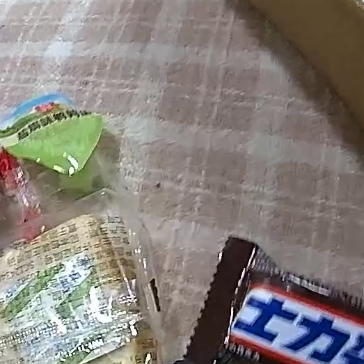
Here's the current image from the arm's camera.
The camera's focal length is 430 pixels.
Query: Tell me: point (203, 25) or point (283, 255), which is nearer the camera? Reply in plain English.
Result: Of point (203, 25) and point (283, 255), the lower depth value goes to point (283, 255).
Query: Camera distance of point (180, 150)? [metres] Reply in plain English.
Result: The camera is separated from point (180, 150) by 0.162 metres.
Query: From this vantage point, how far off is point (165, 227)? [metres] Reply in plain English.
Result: Along the camera's viewing axis, point (165, 227) is 0.152 metres out.
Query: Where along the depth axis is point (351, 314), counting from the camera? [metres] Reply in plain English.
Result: From where the picture was taken, point (351, 314) is about 0.112 metres away.
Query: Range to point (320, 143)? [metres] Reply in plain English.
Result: From the viewpoint of this photo, point (320, 143) is 0.155 metres away.
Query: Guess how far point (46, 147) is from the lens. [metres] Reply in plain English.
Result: Point (46, 147) lies at roughly 0.142 metres from the camera.
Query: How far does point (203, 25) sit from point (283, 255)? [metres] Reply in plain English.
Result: From point (283, 255) to point (203, 25) it is 0.104 metres.
